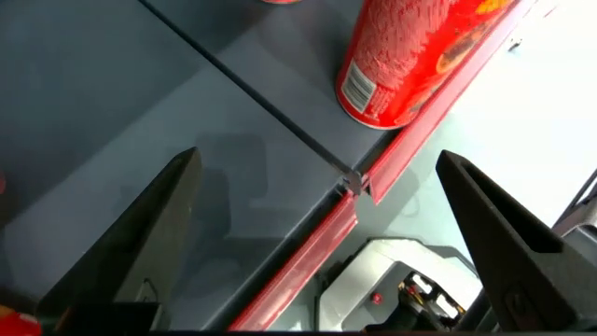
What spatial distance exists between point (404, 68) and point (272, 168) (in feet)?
0.334

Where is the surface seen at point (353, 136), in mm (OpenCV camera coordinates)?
(40, -27, 223)

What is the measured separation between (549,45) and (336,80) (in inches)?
75.42

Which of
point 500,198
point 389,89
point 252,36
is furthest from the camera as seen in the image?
point 252,36

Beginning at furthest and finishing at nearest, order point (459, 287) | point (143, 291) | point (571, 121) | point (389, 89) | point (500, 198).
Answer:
point (571, 121)
point (459, 287)
point (389, 89)
point (500, 198)
point (143, 291)

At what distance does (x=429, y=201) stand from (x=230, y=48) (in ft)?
3.716

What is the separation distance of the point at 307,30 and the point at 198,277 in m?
0.203

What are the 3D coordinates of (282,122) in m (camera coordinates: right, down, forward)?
(-0.011, -0.038, 0.225)

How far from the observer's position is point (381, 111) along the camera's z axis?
0.207 metres

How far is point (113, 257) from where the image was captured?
7.6 cm

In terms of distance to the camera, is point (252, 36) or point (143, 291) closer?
point (143, 291)

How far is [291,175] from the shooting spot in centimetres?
21.0

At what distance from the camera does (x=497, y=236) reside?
0.093 m

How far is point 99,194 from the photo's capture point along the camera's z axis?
19.7 cm

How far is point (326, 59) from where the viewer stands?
0.800ft

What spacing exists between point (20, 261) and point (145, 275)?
0.522ft

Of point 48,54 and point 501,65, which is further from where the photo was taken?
point 501,65

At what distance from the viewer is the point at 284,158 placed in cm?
21.4

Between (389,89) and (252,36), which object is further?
(252,36)

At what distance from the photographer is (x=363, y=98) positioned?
0.205m

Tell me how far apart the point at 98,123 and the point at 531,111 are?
5.583 ft

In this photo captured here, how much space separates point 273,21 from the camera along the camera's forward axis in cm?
25.2

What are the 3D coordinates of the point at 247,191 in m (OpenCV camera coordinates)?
(-0.033, 0.011, 0.204)
